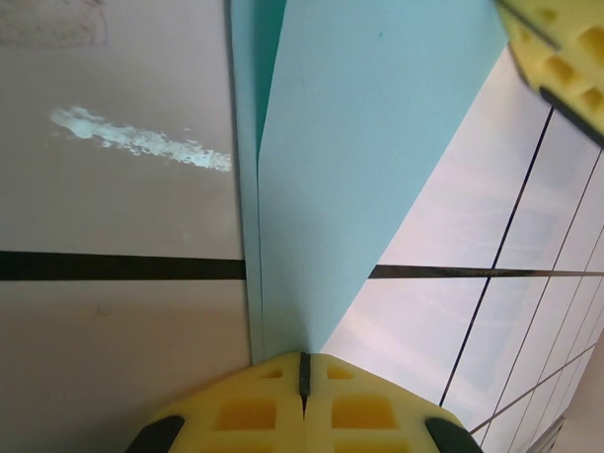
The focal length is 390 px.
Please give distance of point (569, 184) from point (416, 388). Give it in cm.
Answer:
13.6 centimetres
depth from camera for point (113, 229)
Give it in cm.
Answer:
5.5 centimetres
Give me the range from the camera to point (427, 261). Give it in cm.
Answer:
12.2 centimetres
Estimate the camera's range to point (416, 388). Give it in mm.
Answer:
149 millimetres
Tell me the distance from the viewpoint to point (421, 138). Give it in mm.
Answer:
100 millimetres
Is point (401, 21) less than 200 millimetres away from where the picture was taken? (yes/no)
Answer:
yes
